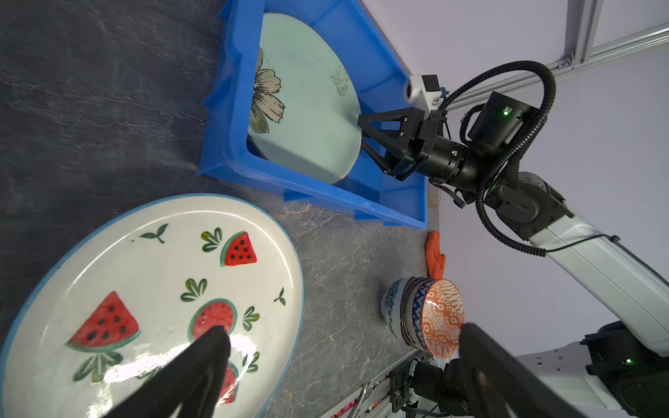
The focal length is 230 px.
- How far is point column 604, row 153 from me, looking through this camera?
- approx. 63.8 centimetres
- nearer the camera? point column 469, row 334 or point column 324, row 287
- point column 469, row 334
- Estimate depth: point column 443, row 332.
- approx. 42.8 centimetres
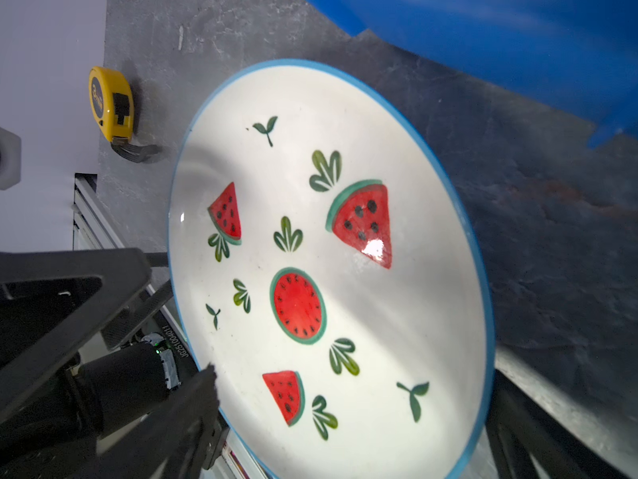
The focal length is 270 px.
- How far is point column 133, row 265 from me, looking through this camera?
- approx. 12.5 centimetres
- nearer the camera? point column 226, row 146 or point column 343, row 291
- point column 343, row 291
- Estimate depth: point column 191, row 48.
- approx. 22.3 centimetres
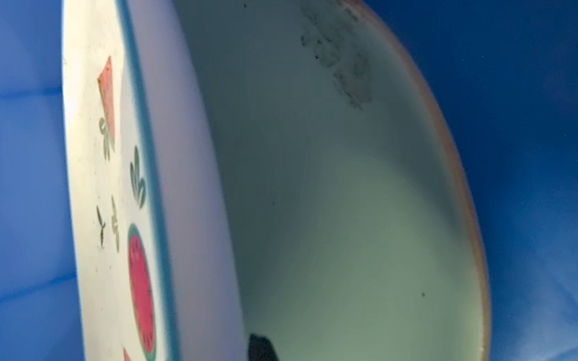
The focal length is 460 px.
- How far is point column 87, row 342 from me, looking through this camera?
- approx. 21.6 centimetres
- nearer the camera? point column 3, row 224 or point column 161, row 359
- point column 161, row 359
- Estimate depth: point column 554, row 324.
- approx. 13.4 centimetres
